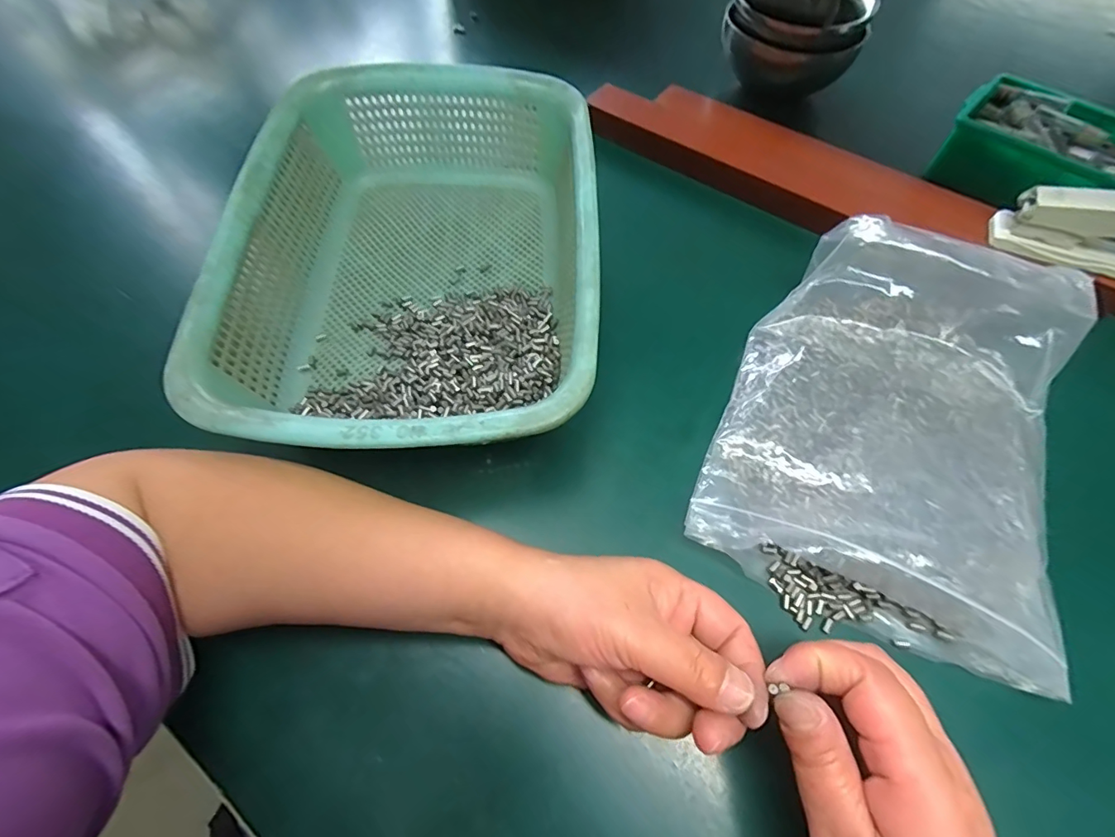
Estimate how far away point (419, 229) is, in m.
0.28
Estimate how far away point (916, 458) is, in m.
0.25
